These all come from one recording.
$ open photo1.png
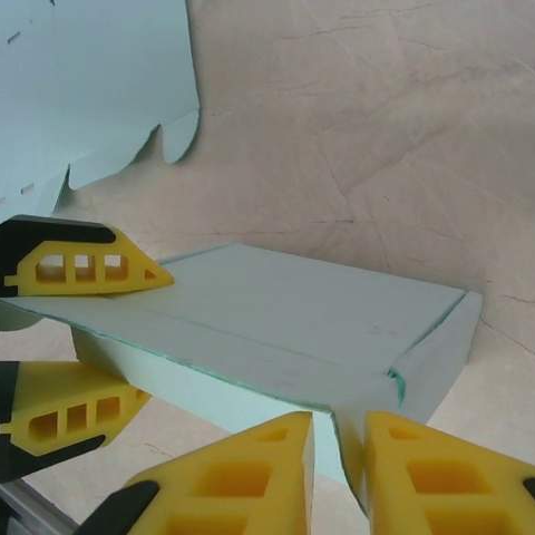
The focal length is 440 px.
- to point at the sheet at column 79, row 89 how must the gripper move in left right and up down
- Left 210mm; up 47mm.
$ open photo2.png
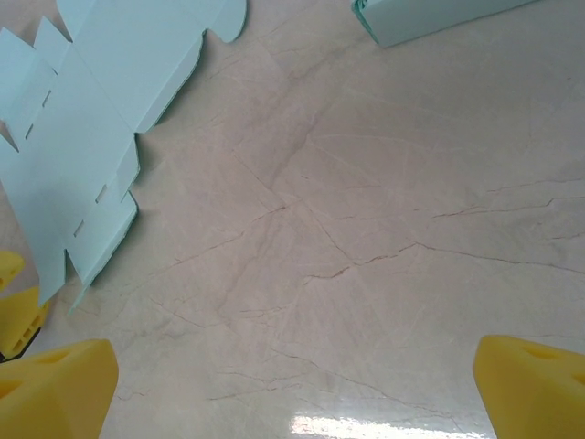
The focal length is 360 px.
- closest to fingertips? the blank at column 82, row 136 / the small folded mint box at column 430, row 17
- The small folded mint box.
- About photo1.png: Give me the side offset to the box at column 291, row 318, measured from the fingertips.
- Left 16mm.
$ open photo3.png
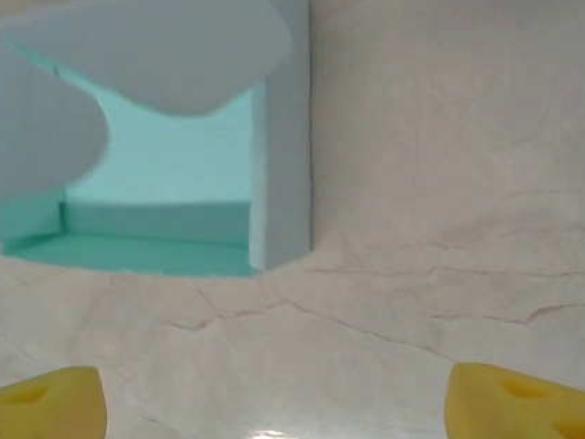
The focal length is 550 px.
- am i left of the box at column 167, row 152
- No.
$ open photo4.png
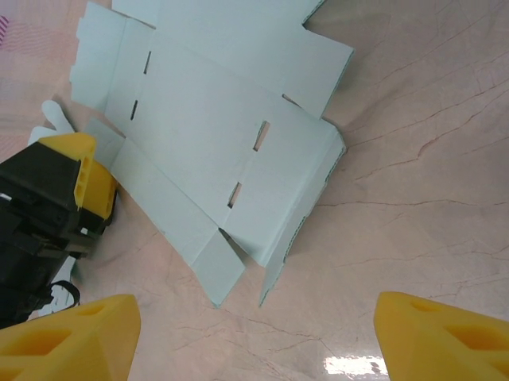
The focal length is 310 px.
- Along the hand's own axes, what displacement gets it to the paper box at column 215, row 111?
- Left 28mm; up 25mm; forward 160mm.
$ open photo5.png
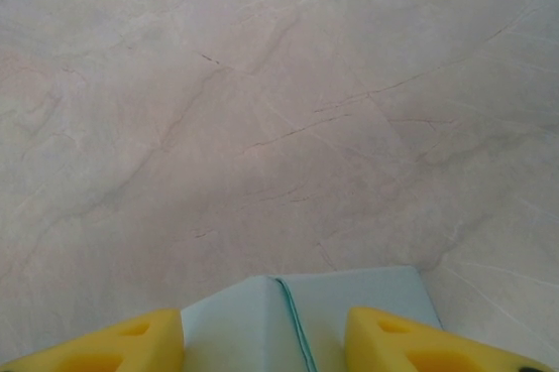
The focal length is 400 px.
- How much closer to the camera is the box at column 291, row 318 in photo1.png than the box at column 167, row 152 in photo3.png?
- 92mm.
